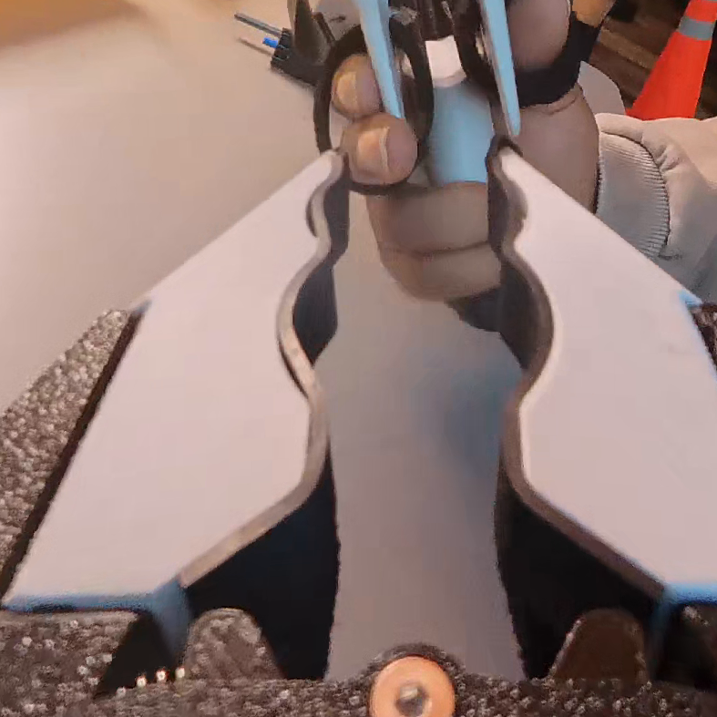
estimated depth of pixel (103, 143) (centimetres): 31.0
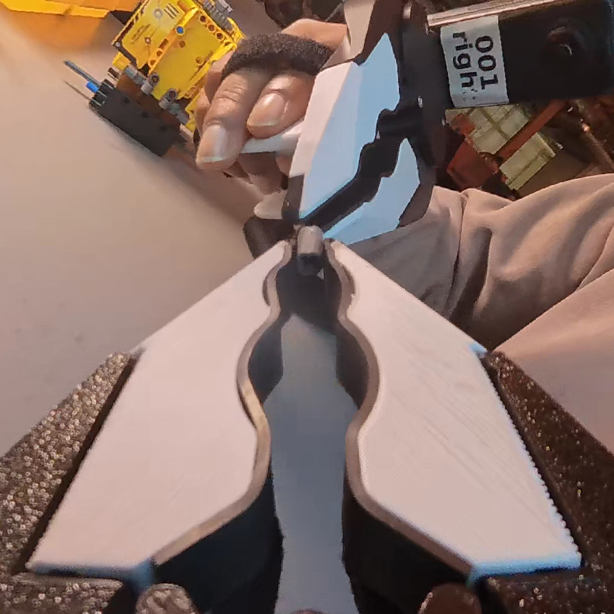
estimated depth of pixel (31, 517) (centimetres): 7.0
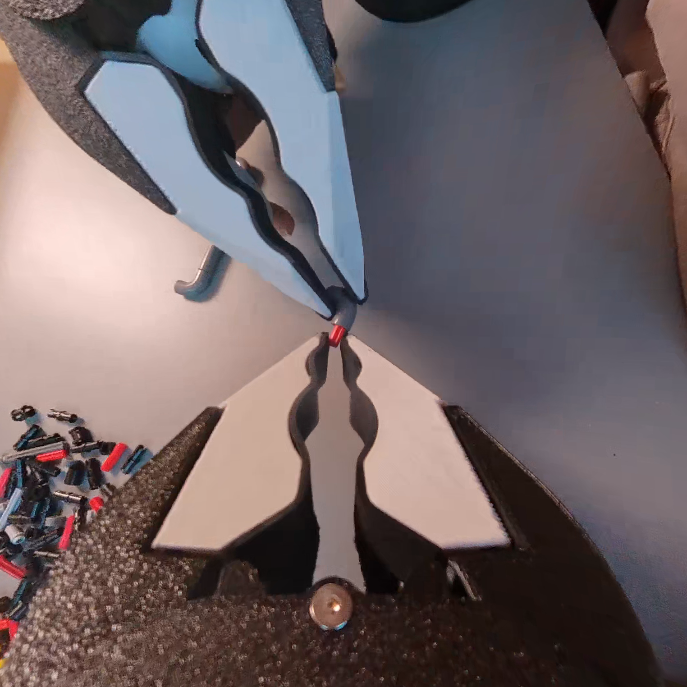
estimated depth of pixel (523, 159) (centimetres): 19.9
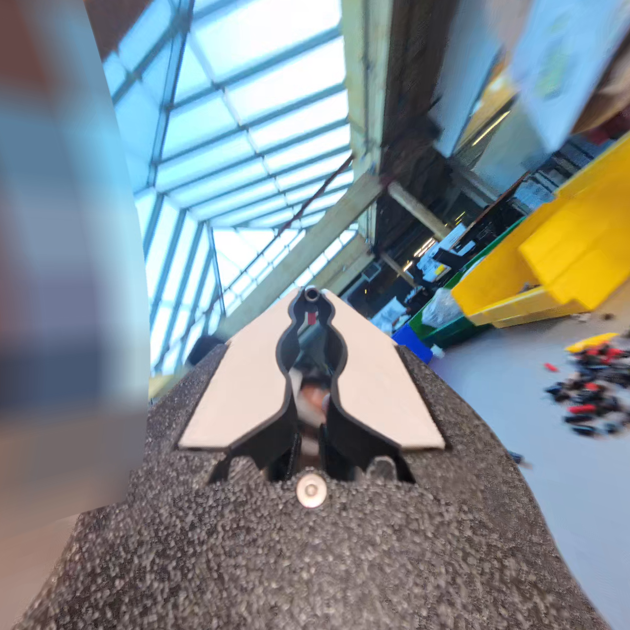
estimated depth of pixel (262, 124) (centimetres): 462.9
